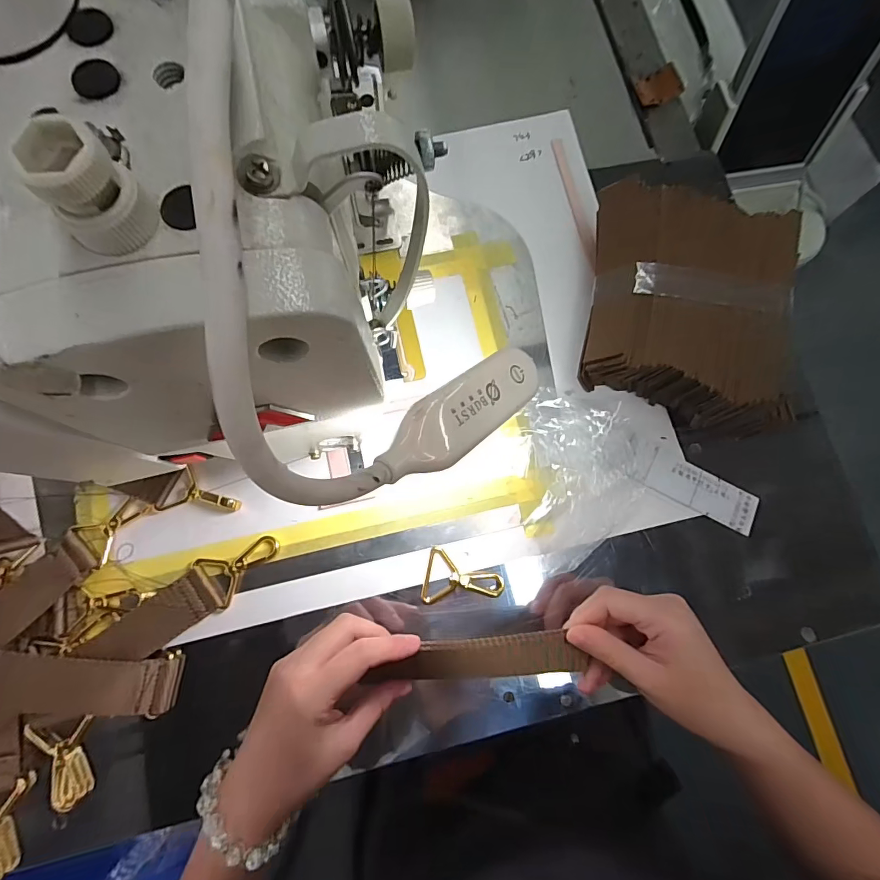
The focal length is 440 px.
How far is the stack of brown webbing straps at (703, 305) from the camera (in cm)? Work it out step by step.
Edge pixels: (688, 188), (688, 429)
Physical size ≈ 19.7 cm
Size in pixels = 429 - 188 = 241 px
Distance from the camera = focal length * physical size / size in pixels = 440 * 19.7 / 241 = 36.0 cm
